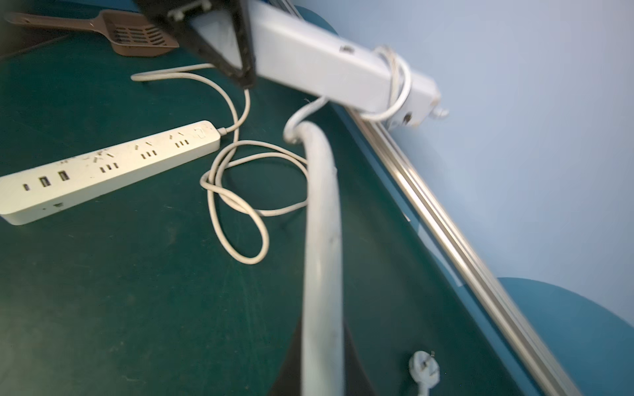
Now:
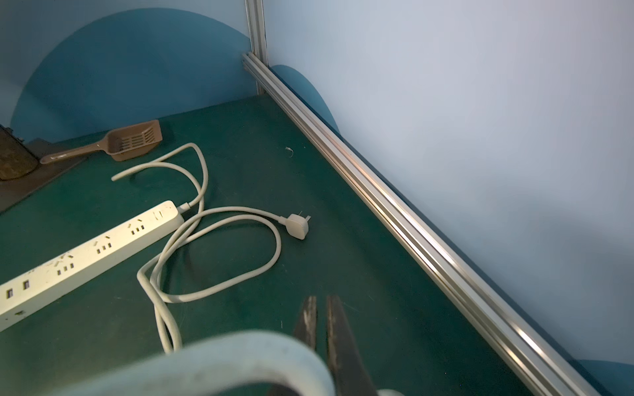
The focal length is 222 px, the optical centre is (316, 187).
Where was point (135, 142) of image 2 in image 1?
[136, 37]
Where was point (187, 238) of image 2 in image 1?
[229, 162]
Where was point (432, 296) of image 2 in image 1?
[416, 242]
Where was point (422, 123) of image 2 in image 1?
[449, 116]
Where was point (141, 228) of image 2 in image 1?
[185, 142]
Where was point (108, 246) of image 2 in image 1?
[153, 153]
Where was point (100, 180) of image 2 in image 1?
[103, 72]
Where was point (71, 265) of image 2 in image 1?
[115, 165]
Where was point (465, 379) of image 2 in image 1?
[433, 292]
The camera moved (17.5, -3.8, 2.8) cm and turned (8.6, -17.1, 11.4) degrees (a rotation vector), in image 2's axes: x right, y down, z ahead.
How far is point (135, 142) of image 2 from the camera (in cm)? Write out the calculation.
Same point in image 1: (136, 37)
Lens distortion: small, but non-square pixels can throw off triangulation
Estimated depth ≈ 48.7 cm
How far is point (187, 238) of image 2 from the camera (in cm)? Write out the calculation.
Same point in image 1: (229, 162)
Lens distortion: small
With the camera's turn undone = (229, 162) rotated by (-8.6, 17.1, -11.4) degrees = (299, 206)
Shift in x = 299 − 187 = 112 px
Pixels from centre = 299 − 316 = -17 px
Depth = (focal length × move right − pixels from centre × move ahead) ÷ shift = (222 × 17.5 − (-17) × 2.8) ÷ 112 = (3885 − (-47.6)) ÷ 112 = 3932.6 ÷ 112 = 35.1 cm
